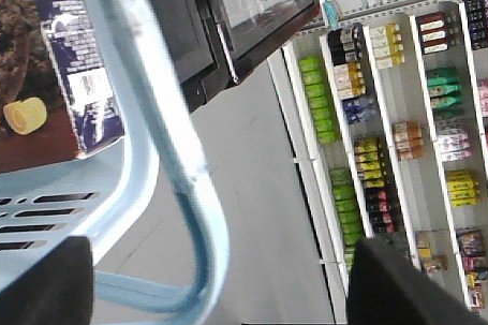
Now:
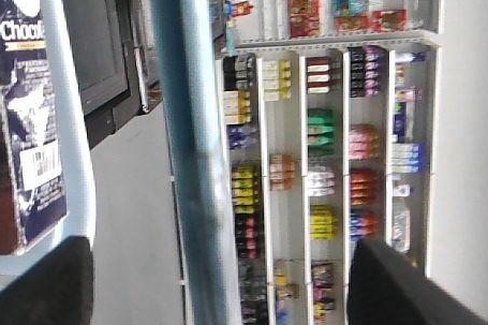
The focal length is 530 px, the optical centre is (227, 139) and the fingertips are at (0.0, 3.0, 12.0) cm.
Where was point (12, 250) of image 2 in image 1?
[75, 155]
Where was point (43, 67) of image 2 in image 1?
[77, 6]
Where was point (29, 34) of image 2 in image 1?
out of view
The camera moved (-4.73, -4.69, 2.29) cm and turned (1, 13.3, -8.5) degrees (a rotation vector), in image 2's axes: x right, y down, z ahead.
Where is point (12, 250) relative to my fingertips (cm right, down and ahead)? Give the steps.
In image 1: (75, 155)
Lens distortion: small
Corrected for the turn = (75, 155) rotated by (-1, -13.3, 8.5) degrees = (-72, 132)
Shift in y = 132 - 250 = -118 px
Pixels from centre = 132 - 139 = -7 px
Depth = (focal length × move down - pixels from centre × move ahead) / shift = (530 × (-4.69) - (-7) × 2.29) / (-118) = (-2485.7 - (-16.03)) / (-118) = -2469.67 / (-118) = 20.9 cm
Right of the camera = (x - centre x) × depth / focal length = (12 - 227) × 20.9 / 530 = -8.5 cm
Down from the camera = (y - centre y) × depth / focal length = (250 - 139) × 20.9 / 530 = 4.4 cm
Offset = (right, down, depth) - fingertips = (-8.5, 4.4, 20.9) - (0.0, 3.0, 12.0) = (-8.5, 1.4, 8.9) cm
If I closed now, would that point be between the fingertips? no
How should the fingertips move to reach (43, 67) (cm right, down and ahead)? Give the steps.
In image 1: (77, 6)
Lens distortion: small
Corrected for the turn = (77, 6) rotated by (-1, -13.3, 8.5) degrees = (-43, -29)
Shift in y = -29 - 67 = -96 px
Pixels from centre = -29 - 139 = -168 px
Depth = (focal length × move down - pixels from centre × move ahead) / shift = (530 × (-4.69) - (-168) × 2.29) / (-96) = (-2485.7 - (-384.72)) / (-96) = -2100.98 / (-96) = 21.9 cm
Right of the camera = (x - centre x) × depth / focal length = (43 - 227) × 21.9 / 530 = -7.6 cm
Down from the camera = (y - centre y) × depth / focal length = (67 - 139) × 21.9 / 530 = -3.0 cm
Offset = (right, down, depth) - fingertips = (-7.6, -3.0, 21.9) - (0.0, 3.0, 12.0) = (-7.6, -6.0, 9.9) cm
If I closed now, would that point be between the fingertips? no
